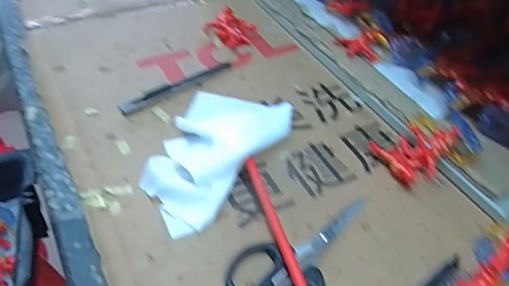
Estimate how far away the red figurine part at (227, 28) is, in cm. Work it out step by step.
Opposite edges: (215, 18), (251, 43)
Actual span: about 5.0 cm
Span in the image = sqrt((251 - 215)^2 + (43 - 18)^2) = 44 px
Focal length: about 420 px
Distance from the camera = focal length * actual span / span in the image = 420 * 5.0 / 44 = 47.7 cm
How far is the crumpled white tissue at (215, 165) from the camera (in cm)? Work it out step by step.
Opposite edges: (287, 102), (170, 235)
Actual span: about 14.6 cm
Span in the image = sqrt((287 - 170)^2 + (235 - 102)^2) = 177 px
Distance from the camera = focal length * actual span / span in the image = 420 * 14.6 / 177 = 34.6 cm
